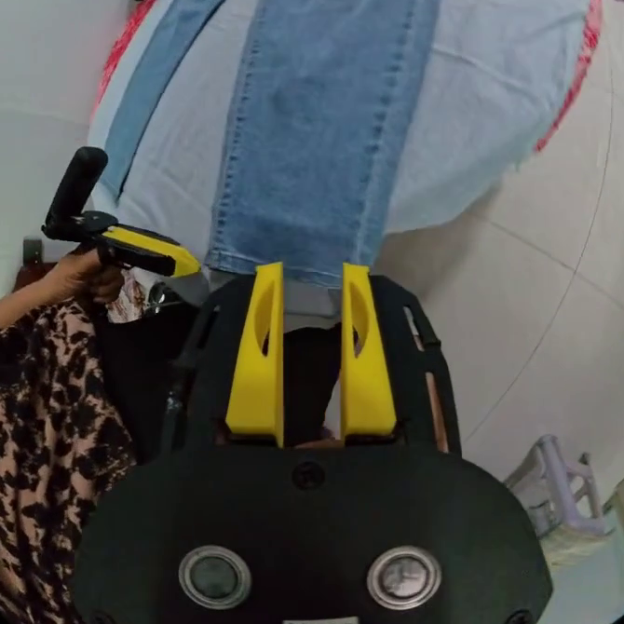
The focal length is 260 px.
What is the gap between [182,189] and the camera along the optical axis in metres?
0.345

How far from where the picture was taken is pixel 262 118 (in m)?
0.263

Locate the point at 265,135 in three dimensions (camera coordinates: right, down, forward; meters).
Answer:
(-0.056, -0.211, 0.266)

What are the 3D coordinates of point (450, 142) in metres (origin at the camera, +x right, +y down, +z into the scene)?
(0.130, -0.152, 0.188)

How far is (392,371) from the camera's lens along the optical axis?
7.6 cm

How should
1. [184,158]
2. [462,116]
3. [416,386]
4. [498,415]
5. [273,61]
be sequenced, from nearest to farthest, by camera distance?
[416,386], [462,116], [273,61], [184,158], [498,415]

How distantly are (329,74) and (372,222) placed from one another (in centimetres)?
18.5

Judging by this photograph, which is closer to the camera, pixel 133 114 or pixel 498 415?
pixel 133 114

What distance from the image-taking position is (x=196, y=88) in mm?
303

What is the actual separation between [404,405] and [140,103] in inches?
27.94

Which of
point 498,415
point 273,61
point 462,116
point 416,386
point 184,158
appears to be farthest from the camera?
point 498,415

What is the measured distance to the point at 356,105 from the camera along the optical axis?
21.5 cm

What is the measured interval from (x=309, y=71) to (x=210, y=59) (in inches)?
8.67

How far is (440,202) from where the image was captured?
22.5 cm

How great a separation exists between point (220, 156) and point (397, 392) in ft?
1.187

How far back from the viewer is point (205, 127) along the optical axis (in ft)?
1.008

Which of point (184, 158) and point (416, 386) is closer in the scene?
point (416, 386)

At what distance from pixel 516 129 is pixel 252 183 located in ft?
0.949

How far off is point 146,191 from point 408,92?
45.3 centimetres

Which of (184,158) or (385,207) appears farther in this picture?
(184,158)

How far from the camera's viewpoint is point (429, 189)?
21.3cm

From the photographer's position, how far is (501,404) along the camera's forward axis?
96.6 centimetres

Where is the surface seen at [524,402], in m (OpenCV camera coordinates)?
(0.943, 0.436, 0.912)
